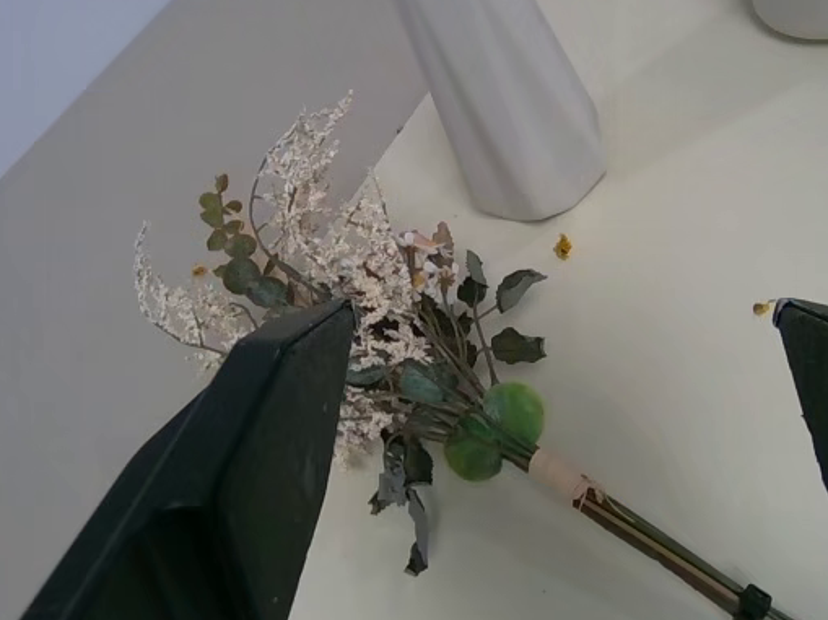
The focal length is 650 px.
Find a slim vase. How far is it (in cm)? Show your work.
Pixel: (511, 100)
Endpoints: (430, 84), (553, 34)
Apparent size = √((553 − 430)² + (84 − 34)²) = 133 px
Actual size ≈ 5.8 cm
Distance = focal length × actual size ÷ apparent size = 650 × 5.8 ÷ 133 = 28.3 cm
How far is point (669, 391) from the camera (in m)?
0.269
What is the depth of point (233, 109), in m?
0.493
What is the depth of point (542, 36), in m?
0.274
